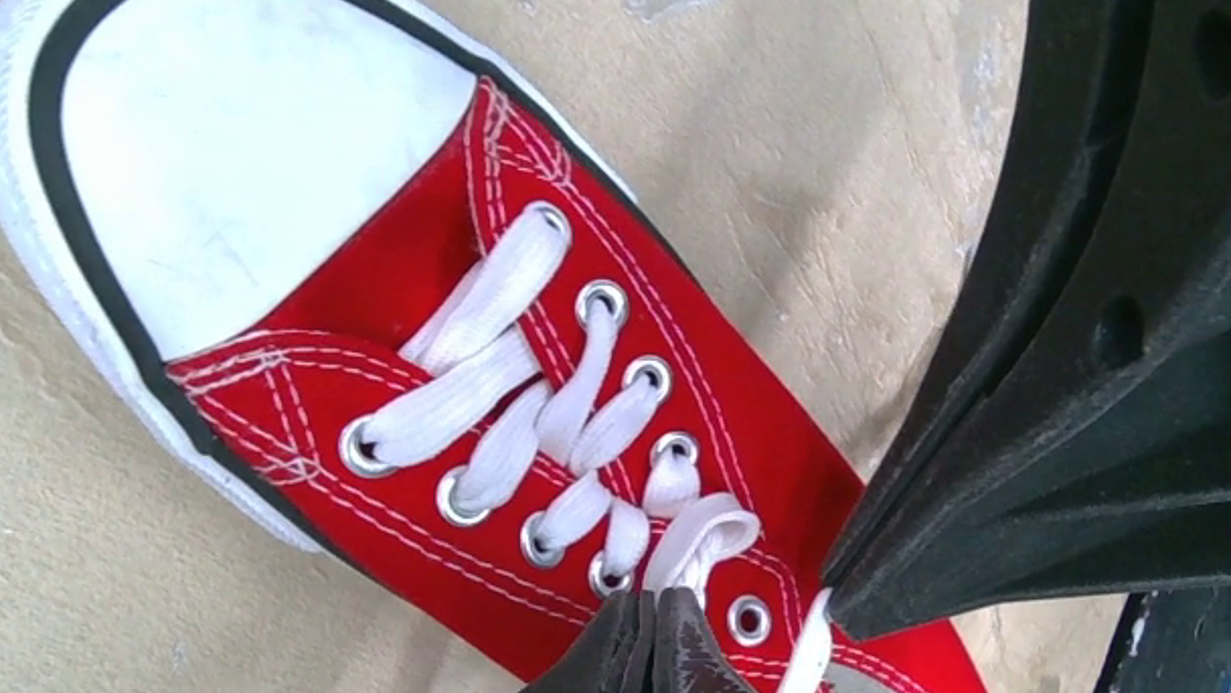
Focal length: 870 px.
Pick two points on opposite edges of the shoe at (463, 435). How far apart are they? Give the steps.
Actual span ≈ 7.9 cm
Endpoints: (337, 553), (668, 246)
Apparent span = √((668 - 337)² + (553 - 246)²) = 451 px
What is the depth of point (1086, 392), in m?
0.107
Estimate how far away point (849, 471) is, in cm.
18.3
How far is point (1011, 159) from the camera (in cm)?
12.0
